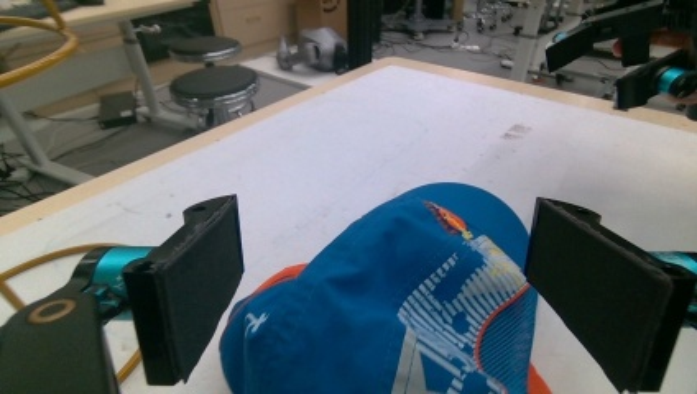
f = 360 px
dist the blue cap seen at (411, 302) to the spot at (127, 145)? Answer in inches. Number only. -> 79
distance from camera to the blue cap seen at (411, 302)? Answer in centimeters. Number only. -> 18
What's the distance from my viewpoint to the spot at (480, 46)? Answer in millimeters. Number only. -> 3148
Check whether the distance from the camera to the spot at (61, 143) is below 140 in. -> yes
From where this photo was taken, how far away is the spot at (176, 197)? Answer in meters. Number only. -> 0.36
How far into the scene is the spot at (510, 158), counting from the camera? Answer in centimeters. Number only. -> 42
